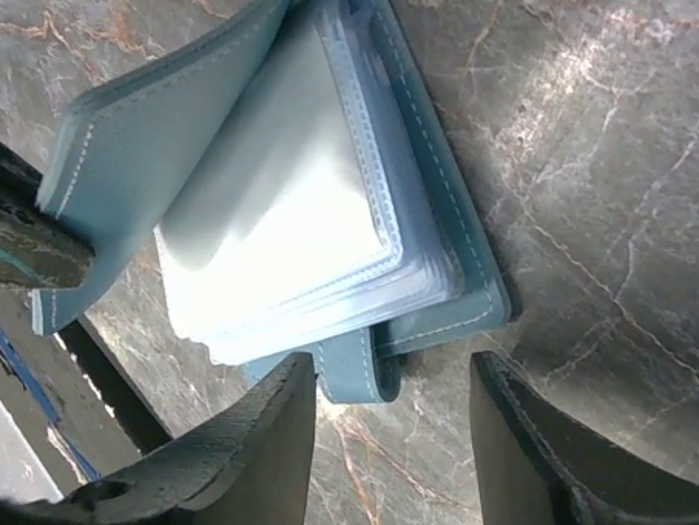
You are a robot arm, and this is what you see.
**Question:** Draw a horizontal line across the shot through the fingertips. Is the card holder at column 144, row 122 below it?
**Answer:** No.

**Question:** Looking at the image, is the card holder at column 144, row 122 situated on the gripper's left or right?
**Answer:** I'd say left.

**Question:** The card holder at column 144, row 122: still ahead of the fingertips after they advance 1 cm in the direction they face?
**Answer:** Yes.

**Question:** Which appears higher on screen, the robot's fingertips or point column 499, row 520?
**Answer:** The robot's fingertips are higher in the photo.

